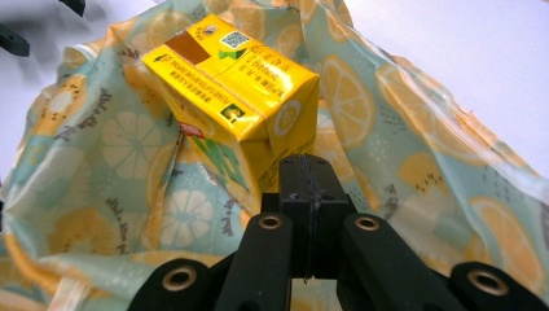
[request] What distance is point (x=443, y=58) from the camera at in metres? Format: JSON
[reply] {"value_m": 0.251}
[request] Is the cloth at (x=130, y=161) farther from the camera than point (x=99, y=262)? Format: JSON
[reply] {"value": true}
[request] Between point (x=365, y=138) and point (x=510, y=144), what's closest to the camera? Format: JSON
[reply] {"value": "point (x=365, y=138)"}
